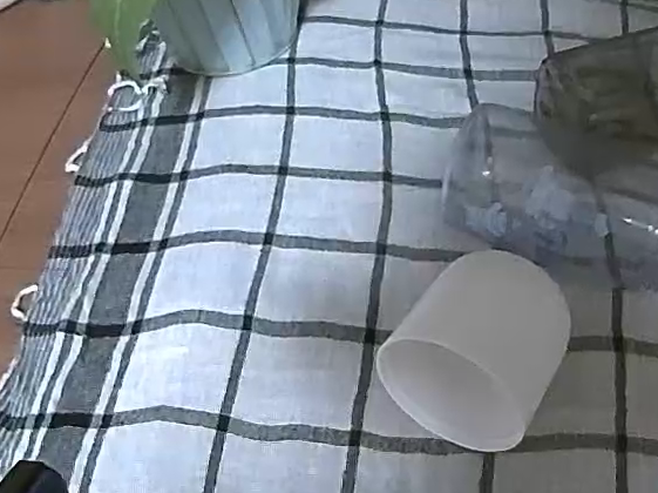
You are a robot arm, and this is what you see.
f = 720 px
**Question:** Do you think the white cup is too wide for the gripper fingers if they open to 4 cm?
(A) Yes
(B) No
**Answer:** A

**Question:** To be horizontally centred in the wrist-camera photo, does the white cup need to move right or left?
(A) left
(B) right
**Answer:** A

